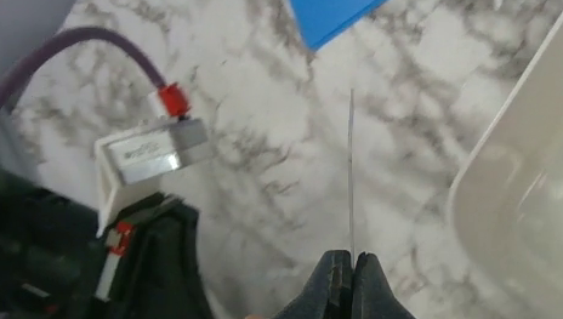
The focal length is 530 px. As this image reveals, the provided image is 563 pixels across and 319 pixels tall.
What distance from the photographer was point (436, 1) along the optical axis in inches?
13.92

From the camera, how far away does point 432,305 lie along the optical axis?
1.005 ft

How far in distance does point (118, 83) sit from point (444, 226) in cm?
39.1

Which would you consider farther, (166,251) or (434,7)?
(434,7)

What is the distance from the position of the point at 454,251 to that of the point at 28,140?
54.4 cm

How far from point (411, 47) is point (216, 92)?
188 mm

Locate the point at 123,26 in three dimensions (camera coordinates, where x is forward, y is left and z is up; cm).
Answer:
(59.6, 16.1, 13.8)

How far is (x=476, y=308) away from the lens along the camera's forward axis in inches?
11.36

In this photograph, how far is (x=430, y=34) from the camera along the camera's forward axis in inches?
13.83

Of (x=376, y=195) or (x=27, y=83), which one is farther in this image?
(x=27, y=83)

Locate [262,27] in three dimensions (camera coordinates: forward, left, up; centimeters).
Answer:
(45.8, 1.3, 11.0)

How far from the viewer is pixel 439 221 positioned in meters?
0.32

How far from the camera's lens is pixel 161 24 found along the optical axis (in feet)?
1.81

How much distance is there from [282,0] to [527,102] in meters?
0.26

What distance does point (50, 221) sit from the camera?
1.060 ft

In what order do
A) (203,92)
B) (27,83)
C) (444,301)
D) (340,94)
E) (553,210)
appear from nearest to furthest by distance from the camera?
(553,210) → (444,301) → (340,94) → (203,92) → (27,83)

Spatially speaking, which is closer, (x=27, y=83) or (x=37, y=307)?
(x=37, y=307)

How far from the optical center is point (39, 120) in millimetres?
666

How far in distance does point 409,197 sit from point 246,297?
153 millimetres

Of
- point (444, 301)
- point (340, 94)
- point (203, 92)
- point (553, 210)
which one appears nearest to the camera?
point (553, 210)

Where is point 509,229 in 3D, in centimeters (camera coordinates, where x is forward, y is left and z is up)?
(28.6, -13.2, -4.0)

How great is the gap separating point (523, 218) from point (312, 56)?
20.8 centimetres

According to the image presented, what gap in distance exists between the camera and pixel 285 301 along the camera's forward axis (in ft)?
1.25
